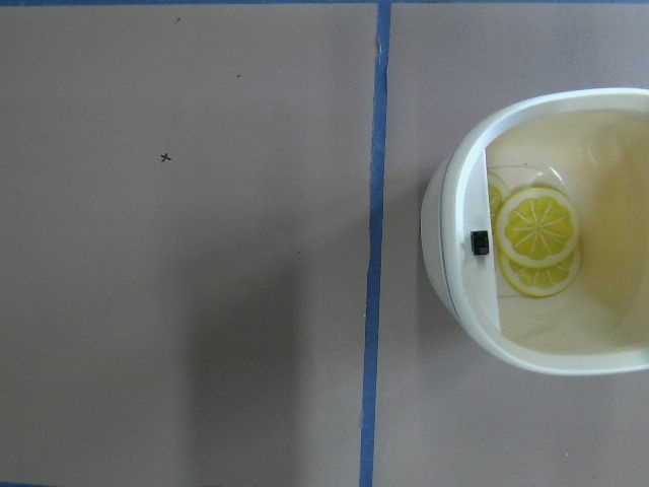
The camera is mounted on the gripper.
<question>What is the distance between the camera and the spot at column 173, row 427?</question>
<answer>378 millimetres</answer>
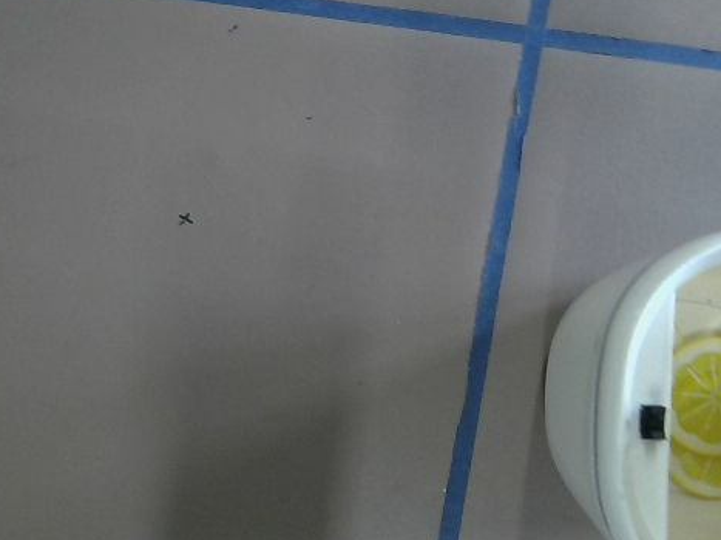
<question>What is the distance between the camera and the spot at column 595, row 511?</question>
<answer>258 millimetres</answer>
